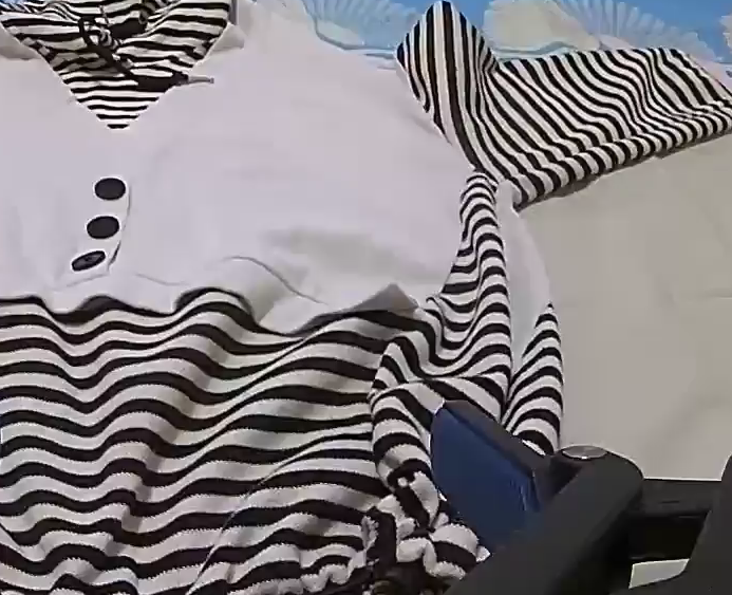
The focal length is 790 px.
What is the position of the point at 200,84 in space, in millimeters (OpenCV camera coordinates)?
(-129, -168, 598)

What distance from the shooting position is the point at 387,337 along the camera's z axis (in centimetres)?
39.1

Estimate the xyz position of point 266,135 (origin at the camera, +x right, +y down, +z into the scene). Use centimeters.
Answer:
(-6.9, -11.3, 54.2)

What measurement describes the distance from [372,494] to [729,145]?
47.1 centimetres

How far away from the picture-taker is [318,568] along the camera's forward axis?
29.0 cm

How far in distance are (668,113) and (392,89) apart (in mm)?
238

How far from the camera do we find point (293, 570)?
0.930ft

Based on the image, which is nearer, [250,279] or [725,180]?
[250,279]

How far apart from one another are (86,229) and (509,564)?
0.415m

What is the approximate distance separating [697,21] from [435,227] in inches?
22.18

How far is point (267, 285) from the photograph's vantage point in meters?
0.405

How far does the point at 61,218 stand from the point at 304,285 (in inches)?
6.24

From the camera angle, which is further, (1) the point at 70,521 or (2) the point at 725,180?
(2) the point at 725,180

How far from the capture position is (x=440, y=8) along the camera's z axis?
61.0 centimetres

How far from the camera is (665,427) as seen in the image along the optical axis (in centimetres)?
37.9

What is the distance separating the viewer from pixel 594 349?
420 millimetres

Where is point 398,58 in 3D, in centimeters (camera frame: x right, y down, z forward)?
(3.1, -19.6, 63.5)

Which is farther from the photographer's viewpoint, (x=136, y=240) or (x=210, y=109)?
(x=210, y=109)

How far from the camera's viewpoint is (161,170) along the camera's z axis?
1.633 ft

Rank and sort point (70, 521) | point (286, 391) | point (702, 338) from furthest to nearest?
1. point (702, 338)
2. point (286, 391)
3. point (70, 521)

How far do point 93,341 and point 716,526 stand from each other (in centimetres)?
33.8

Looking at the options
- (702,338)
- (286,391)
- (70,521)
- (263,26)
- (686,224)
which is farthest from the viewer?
(263,26)

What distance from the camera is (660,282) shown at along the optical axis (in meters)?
0.470
